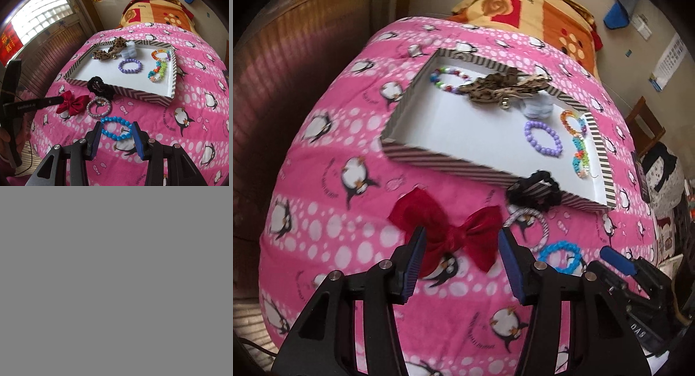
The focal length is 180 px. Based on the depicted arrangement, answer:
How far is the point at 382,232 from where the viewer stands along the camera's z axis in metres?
0.16

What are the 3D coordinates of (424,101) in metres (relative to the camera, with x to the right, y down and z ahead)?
(-0.052, -0.122, 0.223)

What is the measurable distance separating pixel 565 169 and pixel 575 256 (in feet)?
0.43

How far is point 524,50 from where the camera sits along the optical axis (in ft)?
1.11

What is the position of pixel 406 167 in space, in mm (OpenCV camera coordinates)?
(-60, -24, 188)

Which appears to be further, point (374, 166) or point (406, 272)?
point (374, 166)

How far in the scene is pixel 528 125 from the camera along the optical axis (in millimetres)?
243

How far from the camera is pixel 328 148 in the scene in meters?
0.17

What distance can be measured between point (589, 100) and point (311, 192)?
2.018ft

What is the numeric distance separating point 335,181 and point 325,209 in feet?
0.11

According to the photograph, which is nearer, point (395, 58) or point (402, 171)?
point (402, 171)

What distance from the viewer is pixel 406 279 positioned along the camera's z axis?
7.1cm

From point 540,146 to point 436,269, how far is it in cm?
21.0

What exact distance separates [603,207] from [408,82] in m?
0.34

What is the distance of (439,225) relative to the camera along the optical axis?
151 mm

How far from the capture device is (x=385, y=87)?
219 mm

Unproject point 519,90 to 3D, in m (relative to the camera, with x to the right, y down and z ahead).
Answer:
(0.086, -0.147, 0.227)

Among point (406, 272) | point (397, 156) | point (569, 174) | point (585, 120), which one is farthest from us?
point (585, 120)

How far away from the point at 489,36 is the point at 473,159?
388mm

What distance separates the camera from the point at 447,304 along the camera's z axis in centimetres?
14.7

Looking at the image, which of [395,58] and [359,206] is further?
[395,58]

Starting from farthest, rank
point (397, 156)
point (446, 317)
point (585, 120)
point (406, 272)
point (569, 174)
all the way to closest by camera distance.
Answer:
1. point (585, 120)
2. point (569, 174)
3. point (397, 156)
4. point (446, 317)
5. point (406, 272)

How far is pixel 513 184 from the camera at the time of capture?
0.607 feet
